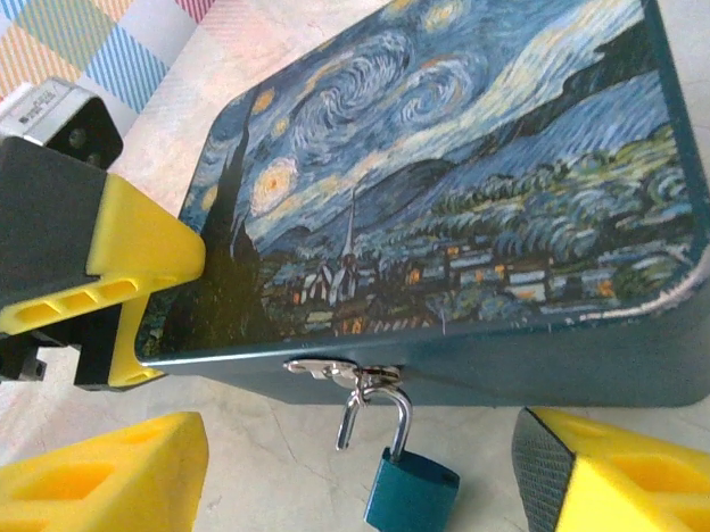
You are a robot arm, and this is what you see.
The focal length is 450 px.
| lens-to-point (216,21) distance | 59.3 centimeters |
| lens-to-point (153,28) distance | 66.1 centimeters |
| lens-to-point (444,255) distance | 9.7 centimeters |
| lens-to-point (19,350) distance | 17.9 centimeters |
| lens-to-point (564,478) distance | 7.2 centimeters |
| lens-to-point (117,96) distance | 64.7 centimeters |
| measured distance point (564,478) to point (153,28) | 78.2 centimeters |
